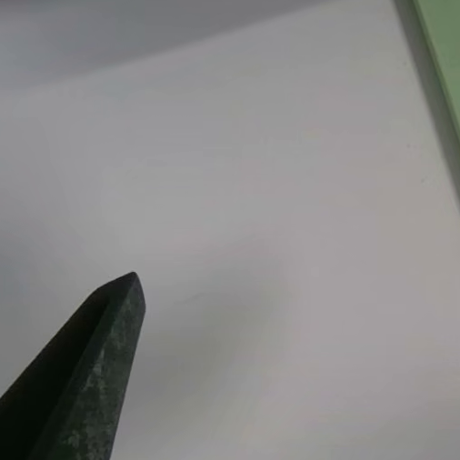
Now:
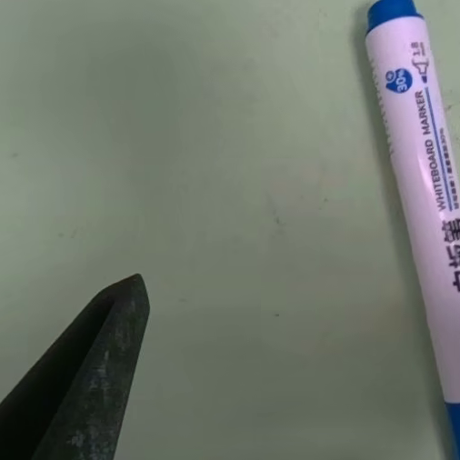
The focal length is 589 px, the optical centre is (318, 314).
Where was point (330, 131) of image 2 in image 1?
out of view
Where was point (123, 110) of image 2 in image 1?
out of view
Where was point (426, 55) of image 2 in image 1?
out of view
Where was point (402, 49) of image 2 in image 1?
out of view
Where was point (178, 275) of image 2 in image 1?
out of view
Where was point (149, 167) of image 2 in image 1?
out of view
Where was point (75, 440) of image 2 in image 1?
on the gripper
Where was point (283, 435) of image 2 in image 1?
out of view
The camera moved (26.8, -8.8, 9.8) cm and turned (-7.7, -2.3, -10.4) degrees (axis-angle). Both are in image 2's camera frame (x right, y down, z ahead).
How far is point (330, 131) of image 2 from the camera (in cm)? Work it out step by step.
In image 1: out of view, so can't triangulate
Depth ≈ 16.7 cm
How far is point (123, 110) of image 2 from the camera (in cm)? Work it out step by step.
In image 1: out of view, so can't triangulate
Depth ≈ 17.1 cm
